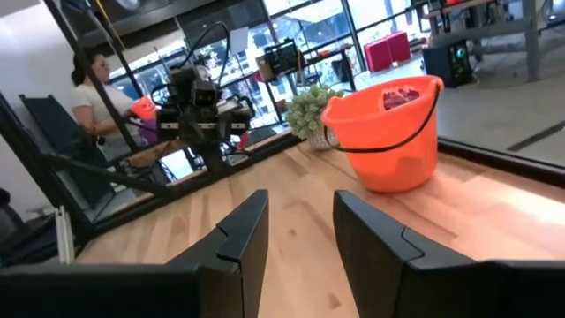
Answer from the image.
Q: Sideways move to line up with the orange bucket at <387, 138>, please. Give it in inches. Use signs: + is right.
A: 4.7
Q: How far ahead of your fingertips is the orange bucket at <387, 138>, counting only the way the gripper faces (inches)?
A: 9.5
